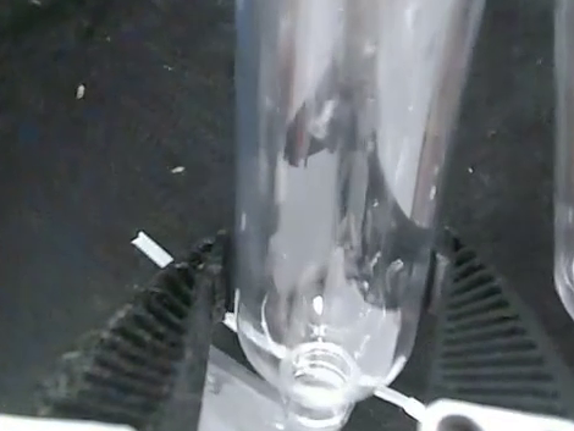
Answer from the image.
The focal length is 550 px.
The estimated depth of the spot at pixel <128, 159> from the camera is 0.126 metres.
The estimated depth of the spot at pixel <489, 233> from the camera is 0.138 metres.
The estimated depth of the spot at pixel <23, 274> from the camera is 0.141 metres.
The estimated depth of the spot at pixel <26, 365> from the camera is 0.158 metres.
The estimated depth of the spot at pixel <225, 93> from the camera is 0.121 metres.
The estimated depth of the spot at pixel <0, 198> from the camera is 0.131 metres.
